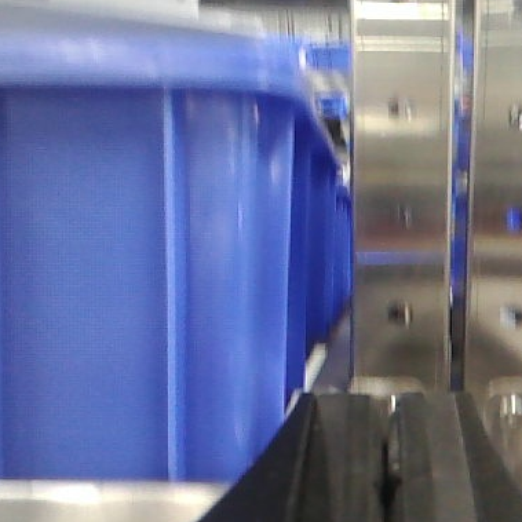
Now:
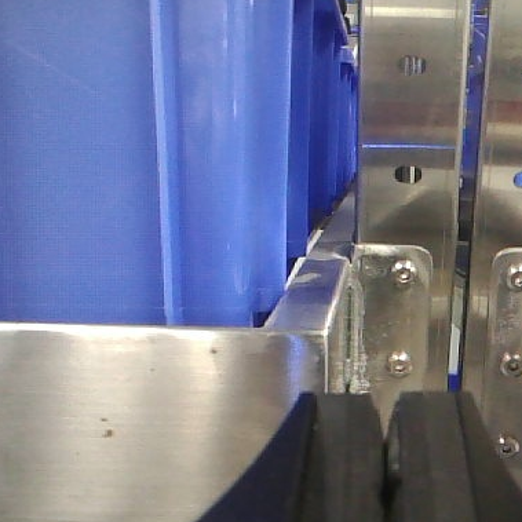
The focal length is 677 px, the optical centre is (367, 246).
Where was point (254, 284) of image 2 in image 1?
[253, 425]
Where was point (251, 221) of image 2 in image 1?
[252, 363]
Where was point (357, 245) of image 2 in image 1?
[353, 378]
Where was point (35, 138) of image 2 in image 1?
[53, 290]
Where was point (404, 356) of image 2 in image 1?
hidden
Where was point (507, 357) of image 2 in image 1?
hidden
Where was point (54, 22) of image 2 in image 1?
[79, 186]
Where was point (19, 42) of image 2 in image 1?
[46, 203]
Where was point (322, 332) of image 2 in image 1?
hidden
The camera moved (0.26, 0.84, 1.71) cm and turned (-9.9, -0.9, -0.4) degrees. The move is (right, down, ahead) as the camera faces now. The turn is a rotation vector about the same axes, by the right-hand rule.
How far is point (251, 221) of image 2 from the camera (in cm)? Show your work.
In image 1: (252, 363)
Lens distortion: small
Corrected for the turn = (252, 363) rotated by (9.9, 0.9, 0.4) degrees = (264, 244)
Shift in y = 244 - 221 = 23 px
Pixels from centre = 244 - 246 = -2 px
Depth = (focal length * move down - pixels from centre * move ahead) / shift = (677 * 0.84 - (-2) * 1.71) / 23 = (568.68 - (-3.42)) / 23 = 572.1 / 23 = 24.9 cm
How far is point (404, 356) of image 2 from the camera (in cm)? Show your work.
In image 1: hidden, so can't triangulate
Depth by eye ≈ 34.0 cm
